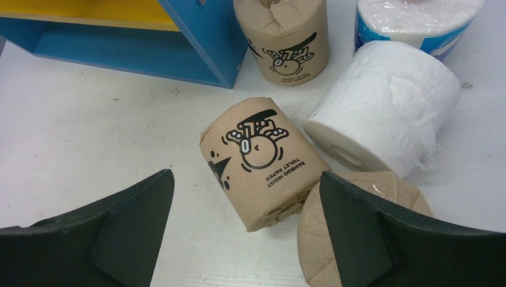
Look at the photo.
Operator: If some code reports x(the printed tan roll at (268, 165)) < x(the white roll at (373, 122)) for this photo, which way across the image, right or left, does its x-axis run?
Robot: right
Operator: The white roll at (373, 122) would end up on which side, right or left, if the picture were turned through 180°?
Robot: left
